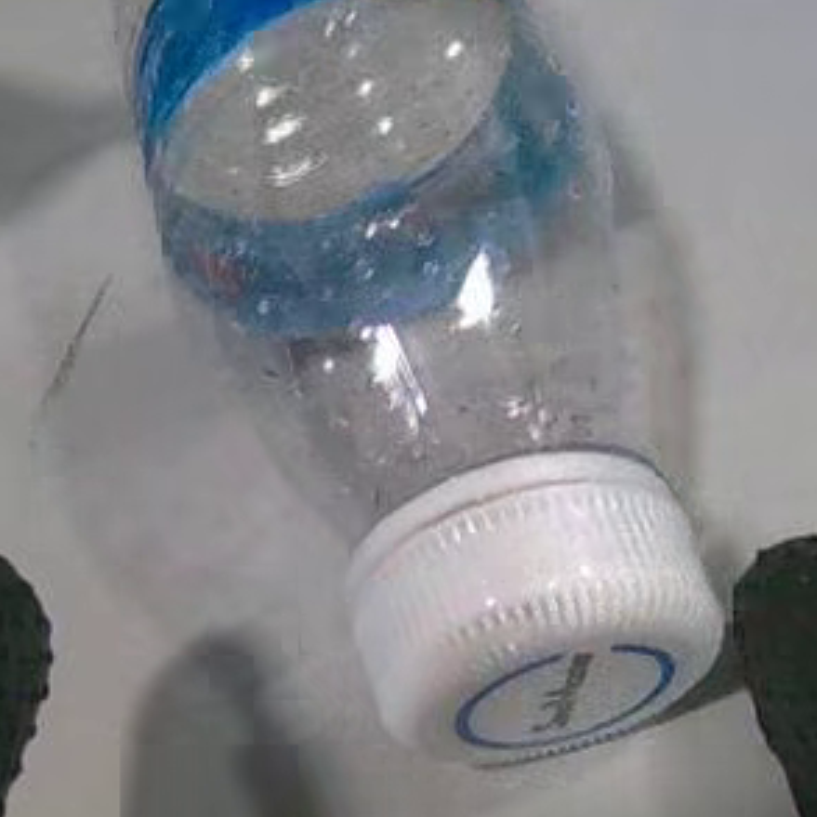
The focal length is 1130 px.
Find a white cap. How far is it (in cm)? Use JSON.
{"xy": [536, 617], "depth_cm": 8.6}
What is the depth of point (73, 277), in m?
0.185
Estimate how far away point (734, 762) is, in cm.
10.4
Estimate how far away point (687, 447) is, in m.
0.123
